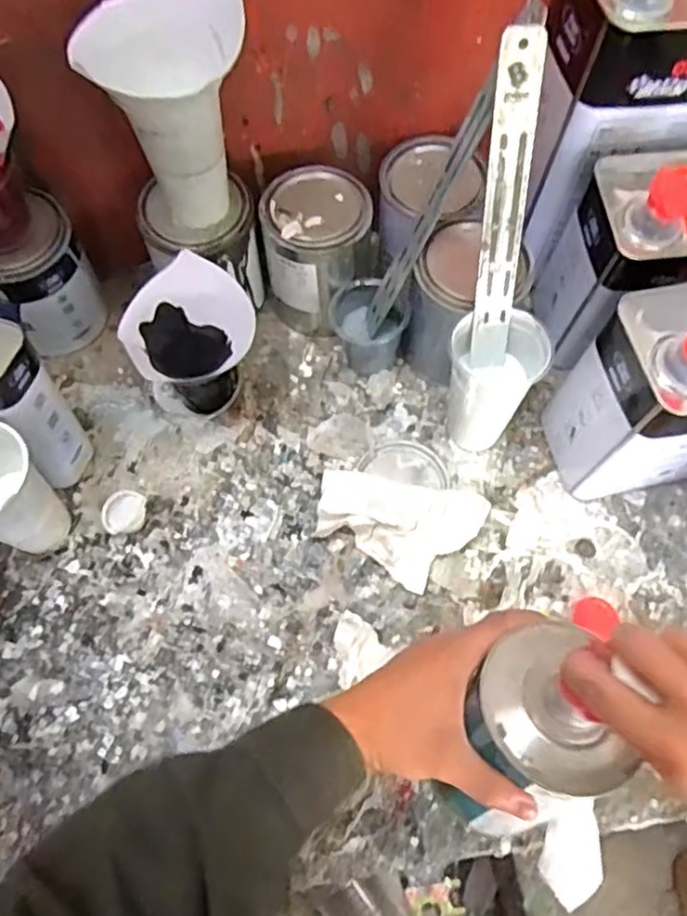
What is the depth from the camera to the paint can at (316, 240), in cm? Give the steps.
Opposite edges: (316, 165), (316, 336)
Actual size across the line of sight ≈ 17.4 cm
Size in pixels = 336 - 165 = 171 px
Focal length ≈ 670 px
Distance from the camera = focal length * actual size / size in pixels = 670 * 17.4 / 171 = 68.2 cm
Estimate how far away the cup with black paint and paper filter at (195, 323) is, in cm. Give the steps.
Opposite edges: (136, 293), (237, 394)
Actual size across the line of sight ≈ 13.6 cm
Size in pixels = sqrt((237 - 136)^2 + (394 - 293)^2) = 143 px
Distance from the camera = focal length * actual size / size in pixels = 670 * 13.6 / 143 = 63.7 cm
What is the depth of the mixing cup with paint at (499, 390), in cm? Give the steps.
Opposite edges: (472, 313), (472, 452)
Actual size across the line of sight ≈ 13.0 cm
Size in pixels = 452 - 313 = 139 px
Distance from the camera = focal length * actual size / size in pixels = 670 * 13.0 / 139 = 62.7 cm
